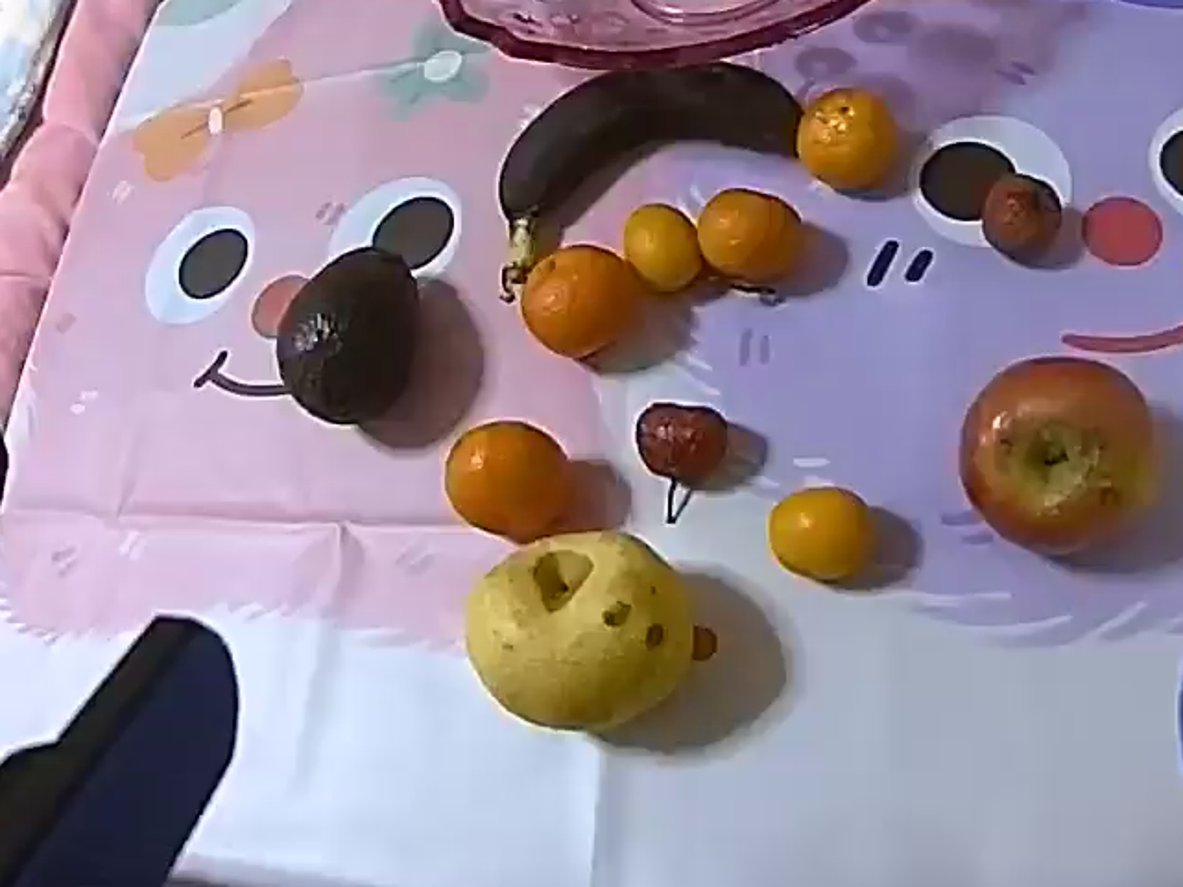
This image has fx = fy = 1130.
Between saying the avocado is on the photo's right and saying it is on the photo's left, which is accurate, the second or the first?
the second
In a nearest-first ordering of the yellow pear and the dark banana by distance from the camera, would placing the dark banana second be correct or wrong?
correct
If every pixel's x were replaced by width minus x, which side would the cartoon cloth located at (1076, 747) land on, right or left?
left
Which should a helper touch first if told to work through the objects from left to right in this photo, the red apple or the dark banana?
the dark banana
